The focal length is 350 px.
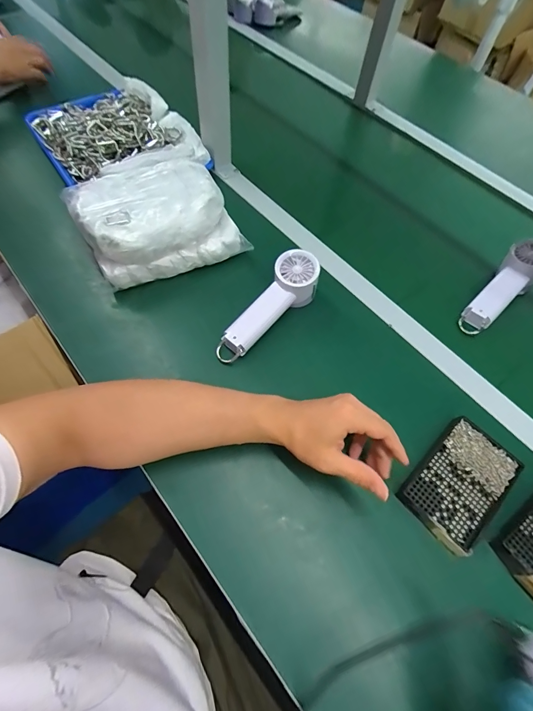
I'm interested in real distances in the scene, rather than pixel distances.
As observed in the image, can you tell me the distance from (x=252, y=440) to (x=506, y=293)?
0.470m

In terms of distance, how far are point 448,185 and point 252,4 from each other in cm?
75.9

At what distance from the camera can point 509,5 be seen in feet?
3.335

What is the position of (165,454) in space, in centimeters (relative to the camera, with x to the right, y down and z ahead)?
(-11.5, 11.2, 39.4)

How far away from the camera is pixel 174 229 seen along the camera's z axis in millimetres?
489

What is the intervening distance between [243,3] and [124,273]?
977 millimetres

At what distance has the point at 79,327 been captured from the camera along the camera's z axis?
0.508 metres

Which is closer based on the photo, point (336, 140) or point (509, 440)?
point (509, 440)

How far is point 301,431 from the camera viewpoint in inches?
14.19

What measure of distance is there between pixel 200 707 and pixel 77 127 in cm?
87.3

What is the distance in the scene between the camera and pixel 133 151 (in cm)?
60.9

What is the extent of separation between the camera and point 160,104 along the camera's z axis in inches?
26.33

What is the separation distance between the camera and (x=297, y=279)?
498 millimetres

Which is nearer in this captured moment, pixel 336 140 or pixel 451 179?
pixel 451 179

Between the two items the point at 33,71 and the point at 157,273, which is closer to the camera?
the point at 157,273

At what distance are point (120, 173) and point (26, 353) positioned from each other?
0.314 metres

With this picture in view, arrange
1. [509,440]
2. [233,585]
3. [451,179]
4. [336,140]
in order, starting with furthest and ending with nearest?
[336,140]
[451,179]
[509,440]
[233,585]

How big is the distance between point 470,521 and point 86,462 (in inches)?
17.06

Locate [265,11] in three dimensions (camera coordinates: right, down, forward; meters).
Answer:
(-0.002, -0.990, 1.001)

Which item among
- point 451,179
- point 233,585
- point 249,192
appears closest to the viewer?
point 233,585

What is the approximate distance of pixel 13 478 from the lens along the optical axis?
0.295 m

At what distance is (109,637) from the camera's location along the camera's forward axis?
0.341 meters

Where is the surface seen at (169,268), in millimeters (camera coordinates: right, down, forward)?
(-150, -135, 537)
